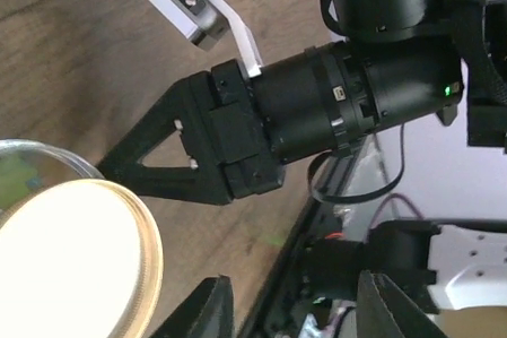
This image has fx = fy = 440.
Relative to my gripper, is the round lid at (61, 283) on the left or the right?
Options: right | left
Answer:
left
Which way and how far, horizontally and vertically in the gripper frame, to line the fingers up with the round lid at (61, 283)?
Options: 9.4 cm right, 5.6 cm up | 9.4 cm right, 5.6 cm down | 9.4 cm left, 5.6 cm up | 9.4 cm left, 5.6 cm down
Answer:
9.4 cm left, 5.6 cm down
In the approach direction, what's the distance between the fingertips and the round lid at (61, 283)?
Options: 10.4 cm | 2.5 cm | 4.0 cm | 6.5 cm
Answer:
6.5 cm
